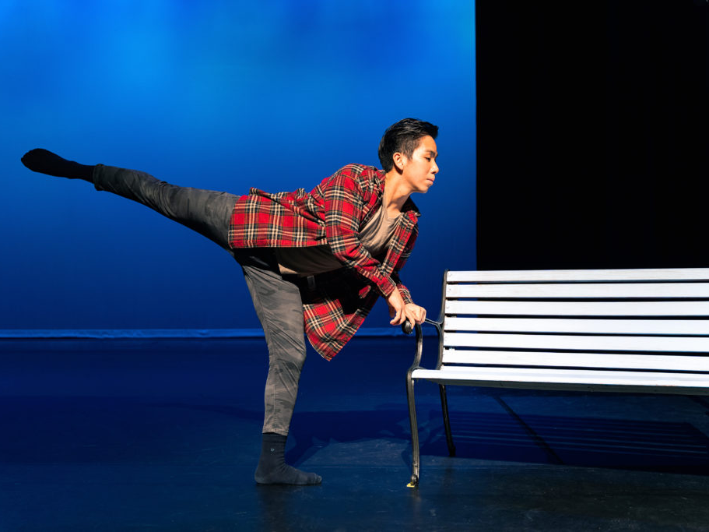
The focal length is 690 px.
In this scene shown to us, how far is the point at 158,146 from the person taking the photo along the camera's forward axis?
780 centimetres

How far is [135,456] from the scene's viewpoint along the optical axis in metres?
2.65

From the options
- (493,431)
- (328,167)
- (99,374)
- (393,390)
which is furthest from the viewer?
(328,167)

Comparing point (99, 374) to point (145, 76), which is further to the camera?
point (145, 76)

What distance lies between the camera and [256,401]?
12.8ft

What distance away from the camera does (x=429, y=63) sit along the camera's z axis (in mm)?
7747

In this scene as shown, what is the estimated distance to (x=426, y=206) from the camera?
781 cm

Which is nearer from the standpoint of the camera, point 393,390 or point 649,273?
point 649,273

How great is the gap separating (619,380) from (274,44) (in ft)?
21.9

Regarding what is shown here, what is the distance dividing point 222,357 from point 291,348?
12.9ft

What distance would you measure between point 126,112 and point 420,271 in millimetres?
3748

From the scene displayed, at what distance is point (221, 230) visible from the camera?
2318 millimetres

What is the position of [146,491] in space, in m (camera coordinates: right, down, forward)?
(-0.65, 0.71, 2.19)

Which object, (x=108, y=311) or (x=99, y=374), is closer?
(x=99, y=374)

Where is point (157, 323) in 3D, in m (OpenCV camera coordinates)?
(-2.20, 0.64, 7.78)

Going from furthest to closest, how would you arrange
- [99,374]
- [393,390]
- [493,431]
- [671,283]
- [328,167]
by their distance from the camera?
[328,167] → [99,374] → [393,390] → [493,431] → [671,283]

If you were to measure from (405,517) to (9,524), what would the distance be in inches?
41.9

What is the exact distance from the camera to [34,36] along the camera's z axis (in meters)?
7.86

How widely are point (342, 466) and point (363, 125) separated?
18.9 feet

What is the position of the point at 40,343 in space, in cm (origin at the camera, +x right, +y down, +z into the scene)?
(-332, 82, 738)

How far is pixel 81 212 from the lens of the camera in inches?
305

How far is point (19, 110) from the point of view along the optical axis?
780 cm

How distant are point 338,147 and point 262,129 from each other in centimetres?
87
